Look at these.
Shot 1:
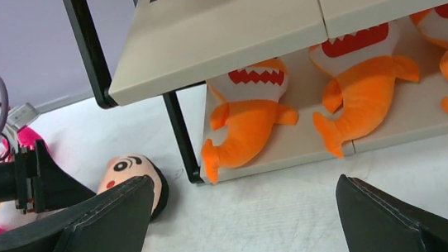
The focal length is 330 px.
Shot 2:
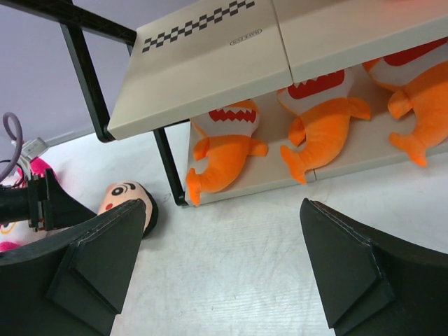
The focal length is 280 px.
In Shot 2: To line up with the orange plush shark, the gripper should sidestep right.
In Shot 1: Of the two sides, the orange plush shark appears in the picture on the right.
